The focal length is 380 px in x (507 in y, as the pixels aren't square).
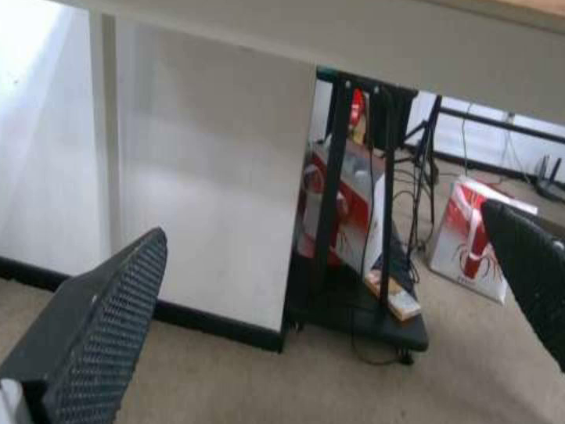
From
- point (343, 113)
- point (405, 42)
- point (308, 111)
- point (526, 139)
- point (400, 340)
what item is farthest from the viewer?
point (526, 139)

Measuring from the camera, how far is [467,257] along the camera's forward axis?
1419 mm

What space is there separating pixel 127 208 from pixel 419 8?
87.0cm

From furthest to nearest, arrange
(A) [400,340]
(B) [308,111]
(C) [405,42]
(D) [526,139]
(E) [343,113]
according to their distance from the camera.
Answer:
(D) [526,139] > (A) [400,340] > (E) [343,113] > (B) [308,111] > (C) [405,42]

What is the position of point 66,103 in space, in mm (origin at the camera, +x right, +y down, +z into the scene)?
(-502, -190, 891)

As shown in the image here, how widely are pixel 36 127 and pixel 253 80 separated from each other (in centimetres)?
53.6

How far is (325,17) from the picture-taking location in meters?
0.25

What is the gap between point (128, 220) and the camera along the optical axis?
0.97 metres

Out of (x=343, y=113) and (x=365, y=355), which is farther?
(x=365, y=355)

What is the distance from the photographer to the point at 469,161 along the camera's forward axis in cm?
287.5

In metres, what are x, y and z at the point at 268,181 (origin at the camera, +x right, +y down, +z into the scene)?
(-0.032, -0.053, 0.901)

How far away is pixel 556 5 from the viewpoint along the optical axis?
0.538 ft

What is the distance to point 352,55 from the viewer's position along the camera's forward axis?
0.860 feet

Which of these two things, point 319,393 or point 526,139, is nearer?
point 319,393

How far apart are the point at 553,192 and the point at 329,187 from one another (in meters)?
2.48

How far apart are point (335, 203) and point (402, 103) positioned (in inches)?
10.24

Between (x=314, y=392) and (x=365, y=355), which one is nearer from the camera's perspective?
(x=314, y=392)

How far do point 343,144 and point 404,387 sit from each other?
515mm

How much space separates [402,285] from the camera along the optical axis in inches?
48.25

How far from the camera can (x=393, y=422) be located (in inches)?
36.68

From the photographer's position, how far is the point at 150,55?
840 mm

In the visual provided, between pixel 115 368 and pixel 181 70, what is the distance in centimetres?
82.0

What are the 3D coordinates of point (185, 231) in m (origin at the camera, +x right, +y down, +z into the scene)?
(-0.242, 0.039, 0.965)
